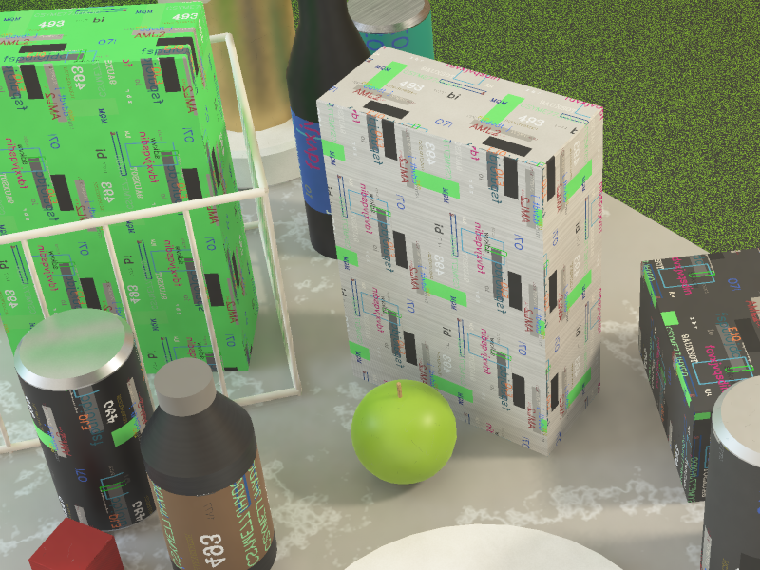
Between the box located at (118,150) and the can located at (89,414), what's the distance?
157 millimetres
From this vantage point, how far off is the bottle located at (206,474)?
750 millimetres
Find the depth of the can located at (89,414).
791 millimetres
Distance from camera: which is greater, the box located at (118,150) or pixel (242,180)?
pixel (242,180)
